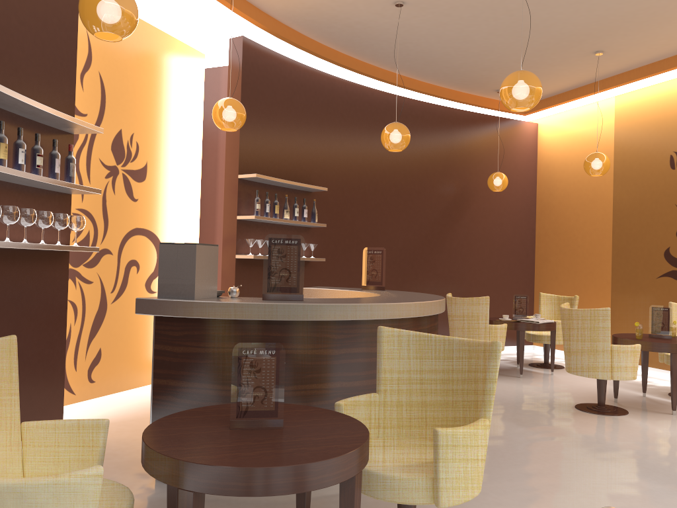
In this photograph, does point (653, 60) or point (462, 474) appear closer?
point (462, 474)

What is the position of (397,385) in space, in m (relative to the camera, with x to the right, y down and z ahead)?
(0.31, 0.68, 3.04)

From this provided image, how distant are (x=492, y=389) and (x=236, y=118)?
344 centimetres

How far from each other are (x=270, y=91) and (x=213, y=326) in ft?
13.3

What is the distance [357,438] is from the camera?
2210mm

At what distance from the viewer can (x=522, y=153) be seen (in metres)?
9.66

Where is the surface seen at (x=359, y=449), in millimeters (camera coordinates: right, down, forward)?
(77, 704, 2113)

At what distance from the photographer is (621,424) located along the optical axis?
16.9 feet

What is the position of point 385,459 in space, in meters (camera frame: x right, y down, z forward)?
(0.21, 0.92, 2.64)

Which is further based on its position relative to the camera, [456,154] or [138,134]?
[456,154]

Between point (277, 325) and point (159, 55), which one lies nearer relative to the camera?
point (277, 325)

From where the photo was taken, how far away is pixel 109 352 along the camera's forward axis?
5720mm

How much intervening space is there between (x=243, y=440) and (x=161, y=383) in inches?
60.5

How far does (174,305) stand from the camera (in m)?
3.43

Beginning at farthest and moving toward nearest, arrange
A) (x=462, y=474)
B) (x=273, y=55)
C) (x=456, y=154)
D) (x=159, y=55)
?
(x=456, y=154) → (x=273, y=55) → (x=159, y=55) → (x=462, y=474)

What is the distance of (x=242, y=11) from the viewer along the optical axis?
593 cm

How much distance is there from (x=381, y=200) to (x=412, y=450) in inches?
225

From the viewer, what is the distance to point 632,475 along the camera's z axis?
386cm

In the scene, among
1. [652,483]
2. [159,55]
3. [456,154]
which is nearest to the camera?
[652,483]

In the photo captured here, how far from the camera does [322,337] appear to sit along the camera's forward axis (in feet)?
11.6

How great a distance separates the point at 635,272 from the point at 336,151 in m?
4.41

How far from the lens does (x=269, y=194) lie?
6785 mm

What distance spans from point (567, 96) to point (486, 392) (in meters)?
7.27
